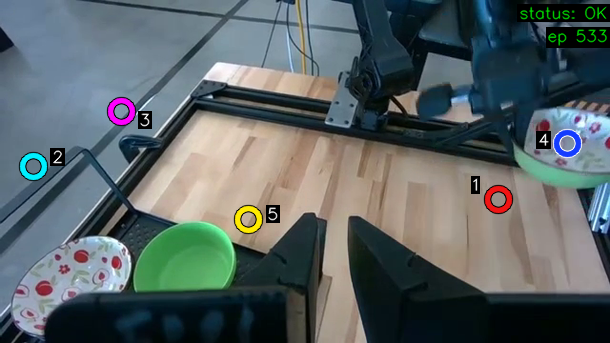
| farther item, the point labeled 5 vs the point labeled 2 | the point labeled 2 |
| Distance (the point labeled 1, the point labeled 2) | 2.238 m |
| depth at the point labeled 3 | 2.039 m |
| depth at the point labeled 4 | 0.372 m |
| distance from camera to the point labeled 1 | 0.500 m |
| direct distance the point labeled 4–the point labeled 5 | 0.439 m |
